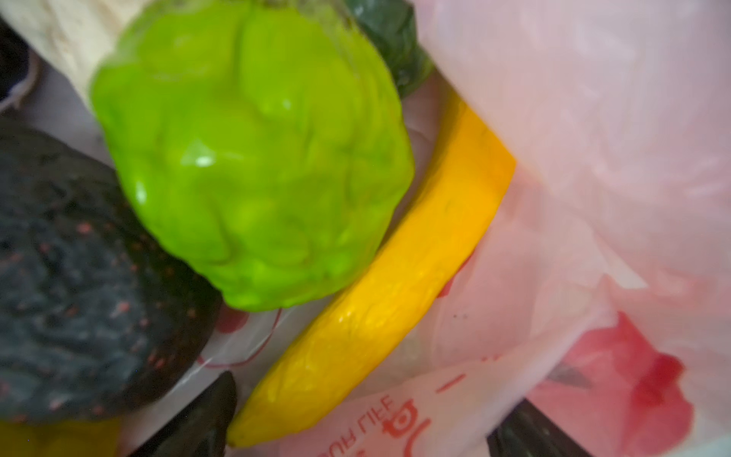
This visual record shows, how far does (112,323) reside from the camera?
54 mm

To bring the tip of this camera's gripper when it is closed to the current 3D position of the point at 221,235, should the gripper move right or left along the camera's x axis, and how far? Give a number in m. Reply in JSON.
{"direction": "left", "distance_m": 0.025}

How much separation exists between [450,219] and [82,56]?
0.103 m

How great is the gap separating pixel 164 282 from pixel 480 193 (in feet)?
0.299

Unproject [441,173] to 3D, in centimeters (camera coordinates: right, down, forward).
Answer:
(2.7, -2.1, 8.3)

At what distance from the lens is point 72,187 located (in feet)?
0.184

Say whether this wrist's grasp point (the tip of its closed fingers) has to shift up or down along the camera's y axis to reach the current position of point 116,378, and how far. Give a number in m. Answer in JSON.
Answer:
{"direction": "up", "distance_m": 0.023}

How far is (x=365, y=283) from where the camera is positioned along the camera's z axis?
7.9 cm

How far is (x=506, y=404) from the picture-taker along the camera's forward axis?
2.96 inches

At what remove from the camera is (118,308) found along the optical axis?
0.055m

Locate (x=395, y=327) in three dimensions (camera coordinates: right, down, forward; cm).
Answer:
(1.2, 2.5, 8.0)

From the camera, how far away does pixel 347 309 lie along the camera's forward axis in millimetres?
79

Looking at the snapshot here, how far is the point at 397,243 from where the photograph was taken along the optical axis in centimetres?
8.1

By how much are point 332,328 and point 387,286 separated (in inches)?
0.82

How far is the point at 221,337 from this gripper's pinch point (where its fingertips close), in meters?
0.054

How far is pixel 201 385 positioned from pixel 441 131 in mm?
125

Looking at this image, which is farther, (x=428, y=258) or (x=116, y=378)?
(x=428, y=258)

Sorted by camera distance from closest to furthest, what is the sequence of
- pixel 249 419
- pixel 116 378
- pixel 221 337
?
pixel 116 378 → pixel 249 419 → pixel 221 337

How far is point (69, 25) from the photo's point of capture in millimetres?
59

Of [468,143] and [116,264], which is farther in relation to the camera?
[468,143]

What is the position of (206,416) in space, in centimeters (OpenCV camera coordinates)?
(-4.4, 4.7, 7.4)

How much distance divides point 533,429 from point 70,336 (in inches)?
4.24

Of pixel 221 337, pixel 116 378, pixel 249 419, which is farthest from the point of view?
pixel 221 337

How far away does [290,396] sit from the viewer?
3.00 inches

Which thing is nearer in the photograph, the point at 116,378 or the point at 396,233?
the point at 116,378

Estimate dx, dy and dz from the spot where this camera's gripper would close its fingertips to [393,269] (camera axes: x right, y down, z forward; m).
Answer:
(0.012, -0.042, -0.014)
